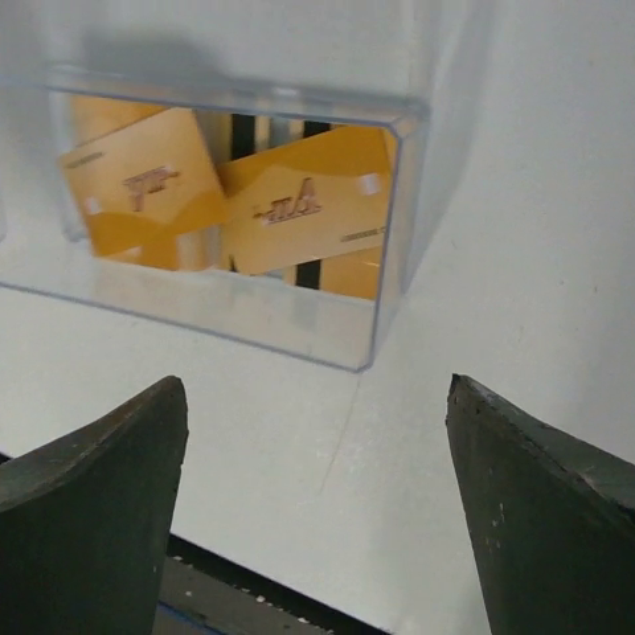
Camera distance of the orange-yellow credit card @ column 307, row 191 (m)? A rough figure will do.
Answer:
0.26 metres or so.
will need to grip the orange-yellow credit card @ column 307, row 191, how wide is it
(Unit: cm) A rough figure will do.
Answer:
5 centimetres wide.
